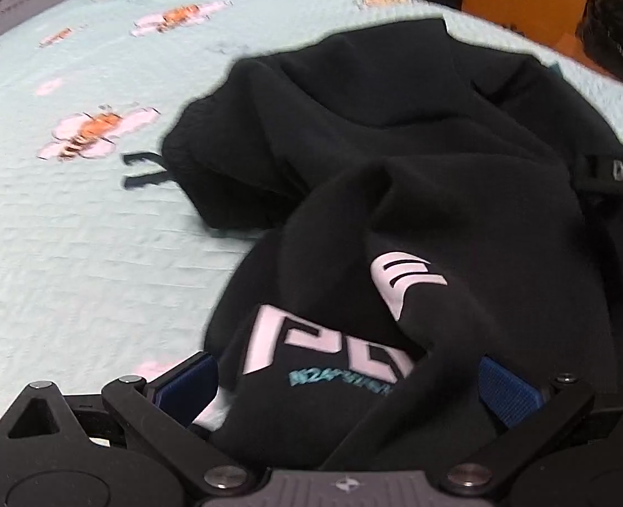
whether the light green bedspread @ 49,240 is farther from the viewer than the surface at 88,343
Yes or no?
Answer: yes
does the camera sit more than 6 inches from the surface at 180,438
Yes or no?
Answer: no
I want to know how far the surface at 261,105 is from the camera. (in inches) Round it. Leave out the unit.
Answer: 8
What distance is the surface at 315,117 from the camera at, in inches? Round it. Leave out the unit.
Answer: 9
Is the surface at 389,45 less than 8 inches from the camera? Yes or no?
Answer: no
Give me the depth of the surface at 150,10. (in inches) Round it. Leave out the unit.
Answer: 26
